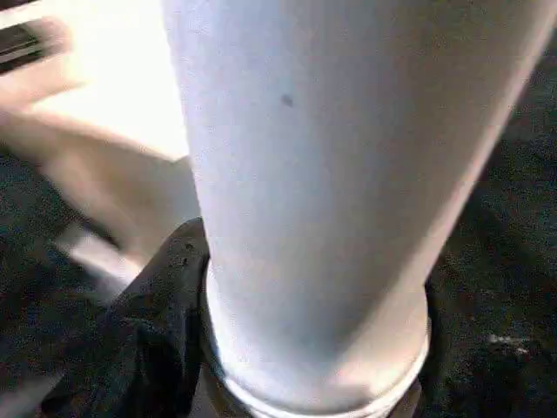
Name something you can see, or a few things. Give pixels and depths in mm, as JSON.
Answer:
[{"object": "tube", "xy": [332, 174], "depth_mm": 43}]

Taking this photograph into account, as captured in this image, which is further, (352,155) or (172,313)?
(172,313)

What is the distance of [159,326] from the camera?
66 millimetres

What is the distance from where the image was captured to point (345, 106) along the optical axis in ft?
0.123

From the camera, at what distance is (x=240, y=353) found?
74 millimetres

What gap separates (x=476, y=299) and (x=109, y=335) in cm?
7.1

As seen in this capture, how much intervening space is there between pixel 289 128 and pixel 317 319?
0.119 ft

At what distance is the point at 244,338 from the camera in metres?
0.072

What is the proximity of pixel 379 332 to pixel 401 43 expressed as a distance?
0.052 metres

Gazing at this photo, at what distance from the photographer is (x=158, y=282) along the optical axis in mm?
75

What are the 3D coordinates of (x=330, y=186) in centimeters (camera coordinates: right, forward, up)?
(0.7, 4.4, 0.3)

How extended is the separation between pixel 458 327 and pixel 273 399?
4.1 centimetres

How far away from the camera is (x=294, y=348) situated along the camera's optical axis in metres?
0.067

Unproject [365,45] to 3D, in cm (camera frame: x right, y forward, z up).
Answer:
(0.9, 3.4, 1.6)

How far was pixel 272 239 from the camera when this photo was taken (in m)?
0.051

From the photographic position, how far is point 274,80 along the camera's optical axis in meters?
0.037

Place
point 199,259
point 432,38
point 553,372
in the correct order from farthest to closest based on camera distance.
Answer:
1. point 199,259
2. point 553,372
3. point 432,38
